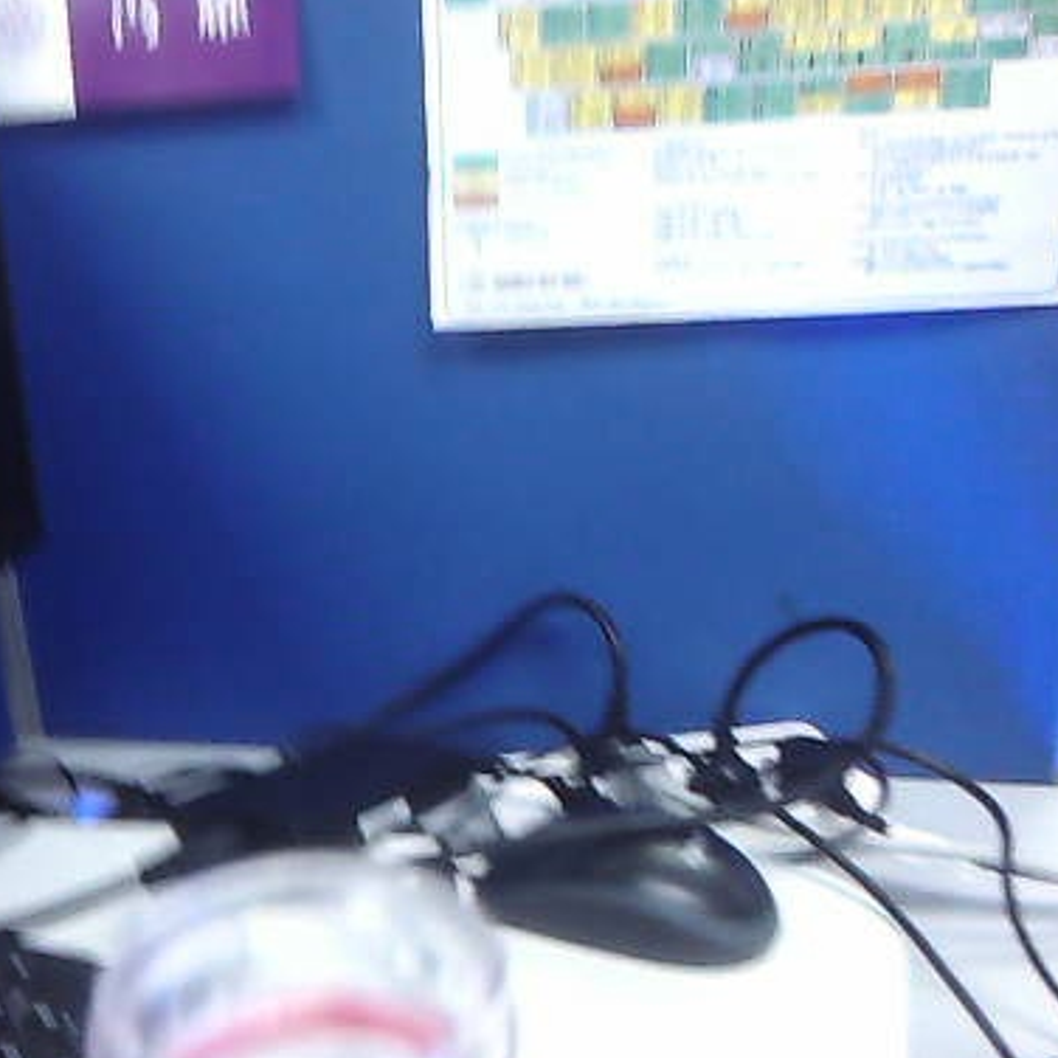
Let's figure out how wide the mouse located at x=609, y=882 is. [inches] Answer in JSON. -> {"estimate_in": 2.1}
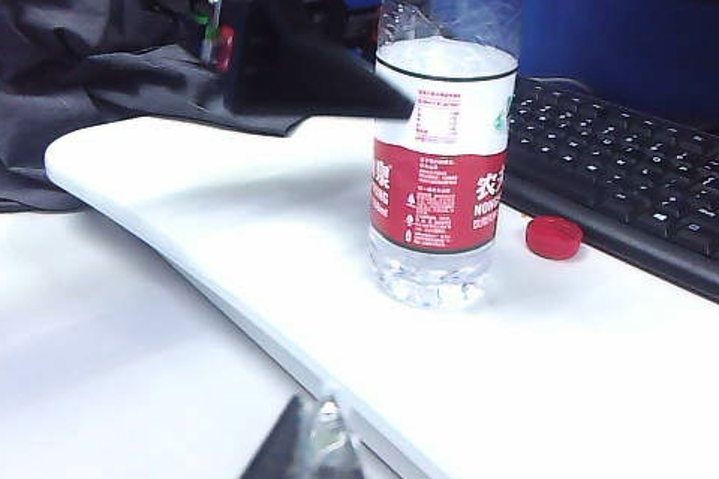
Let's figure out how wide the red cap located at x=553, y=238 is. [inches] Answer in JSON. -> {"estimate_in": 1.2}
